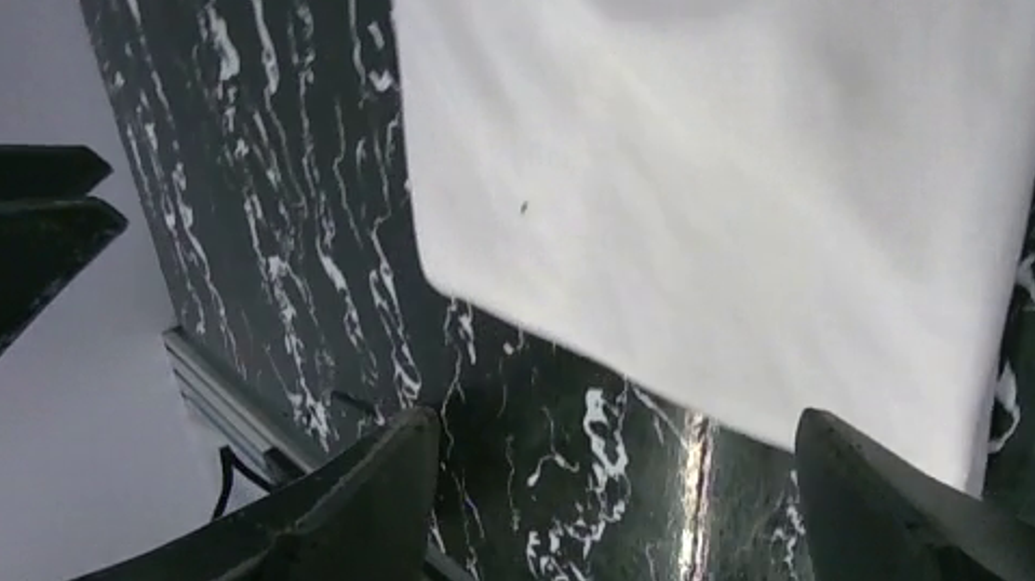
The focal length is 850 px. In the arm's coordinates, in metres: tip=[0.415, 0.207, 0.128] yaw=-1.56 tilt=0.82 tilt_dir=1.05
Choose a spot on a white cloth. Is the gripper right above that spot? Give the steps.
White cloth: at (729, 33)
Where the gripper would land: (882, 255)
Offset right in the image ≈ -0.048 m
Offset up in the image ≈ 0.049 m
Image right, in the arm's axes = (cos(yaw), sin(yaw)) = (cos(-1.56), sin(-1.56)) = (0.011, -1.000)
Image up, in the arm's axes = (-sin(yaw), cos(yaw)) = (1.000, 0.011)
Move = offset right × image right + offset up × image up = -0.048 × (0.011, -1.000) + 0.049 × (1.000, 0.011) = (0.048, 0.049) m
New position = tip + move = (0.415, 0.207) + (0.048, 0.049) = (0.463, 0.256) m
Length of the move = √(0.048² + 0.049²) = 0.069 m
Lined up (within 0.02 m)? 0.069 ≥ 0.02, so no
